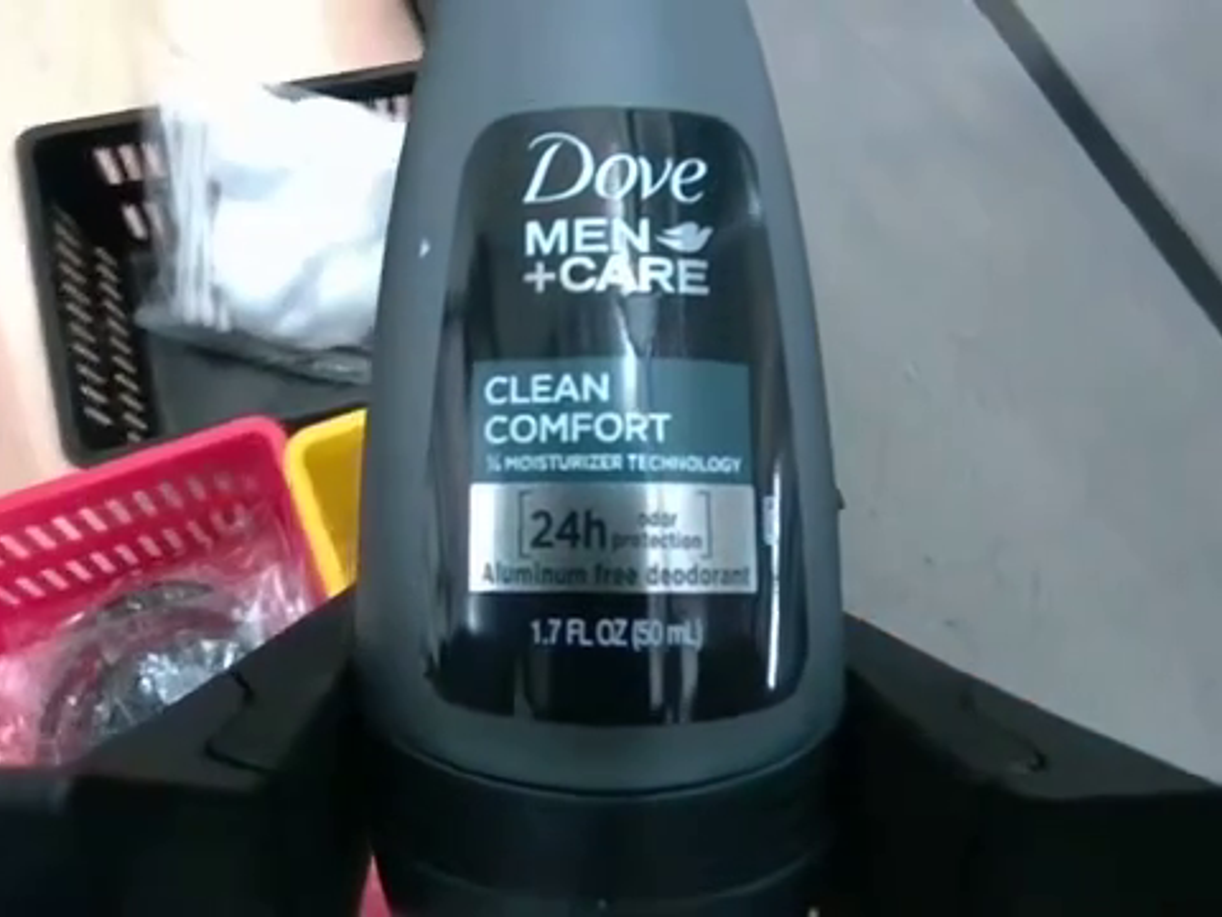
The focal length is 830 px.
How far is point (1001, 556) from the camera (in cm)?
126.3
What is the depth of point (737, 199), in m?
0.075
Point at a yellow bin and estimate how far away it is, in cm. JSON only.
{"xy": [327, 447], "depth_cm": 22.2}
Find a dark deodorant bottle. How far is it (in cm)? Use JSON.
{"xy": [604, 661], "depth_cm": 6.9}
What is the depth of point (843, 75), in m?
1.609
